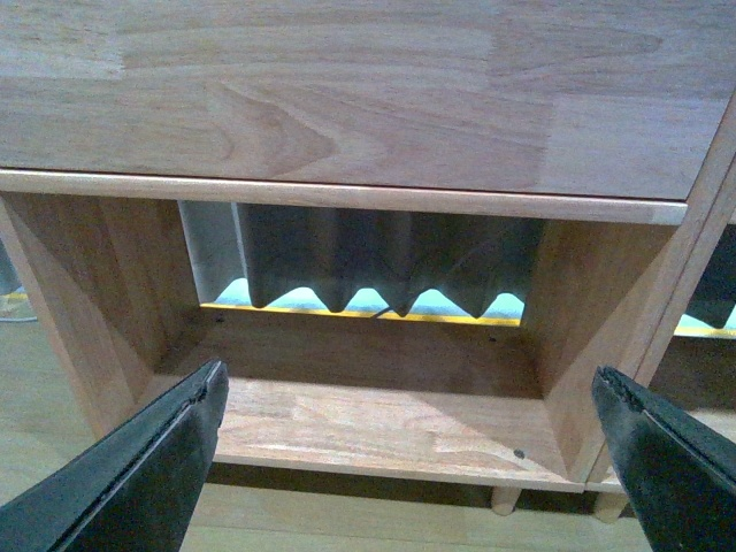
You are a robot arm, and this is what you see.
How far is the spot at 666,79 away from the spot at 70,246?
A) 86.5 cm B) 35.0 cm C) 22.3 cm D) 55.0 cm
D)
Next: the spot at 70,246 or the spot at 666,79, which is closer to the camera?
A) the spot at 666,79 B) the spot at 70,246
A)
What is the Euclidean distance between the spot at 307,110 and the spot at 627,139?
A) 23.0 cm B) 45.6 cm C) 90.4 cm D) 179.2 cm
A)
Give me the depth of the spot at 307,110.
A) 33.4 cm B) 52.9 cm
A)
